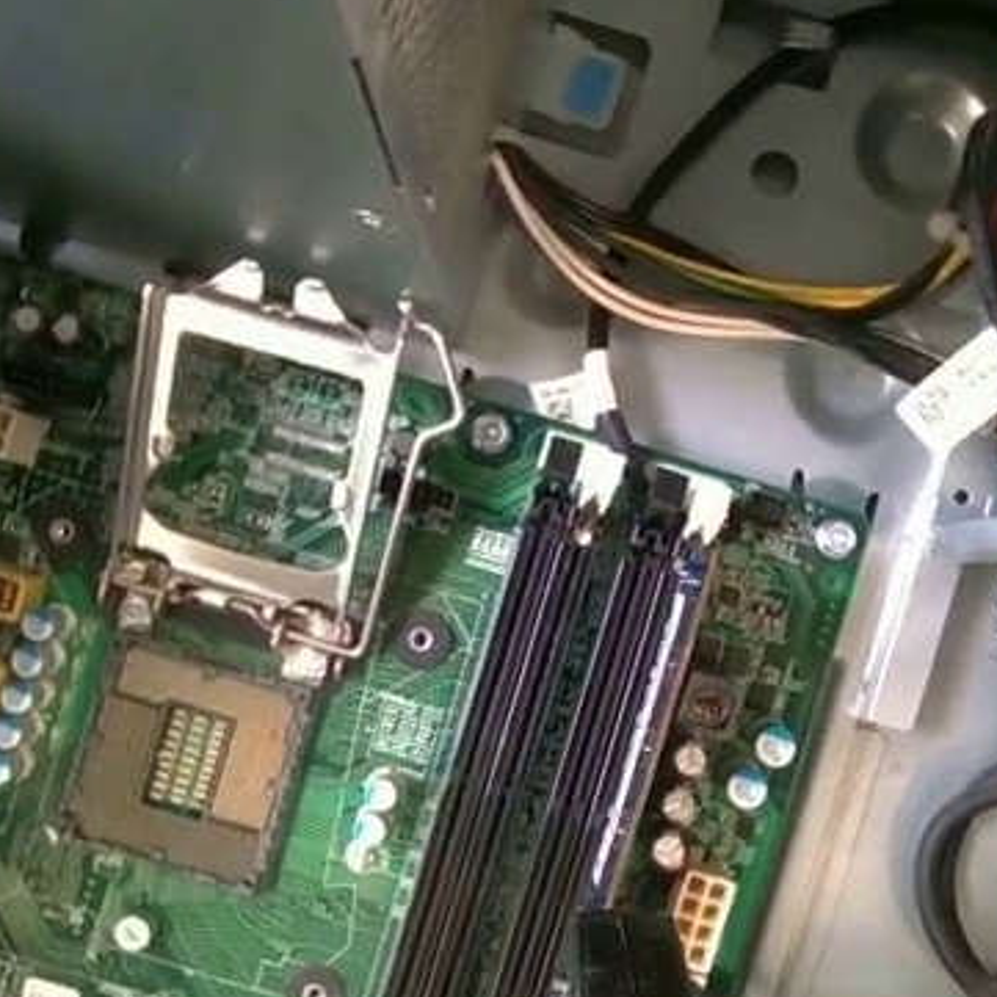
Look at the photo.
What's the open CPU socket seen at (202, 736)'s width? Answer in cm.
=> Around 4.0 cm, I'd say.
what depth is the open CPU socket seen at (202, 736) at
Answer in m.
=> About 0.217 m.
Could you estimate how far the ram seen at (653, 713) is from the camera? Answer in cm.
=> I'd estimate 19.5 cm.
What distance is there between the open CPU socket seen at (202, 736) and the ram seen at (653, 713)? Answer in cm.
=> About 9.0 cm.
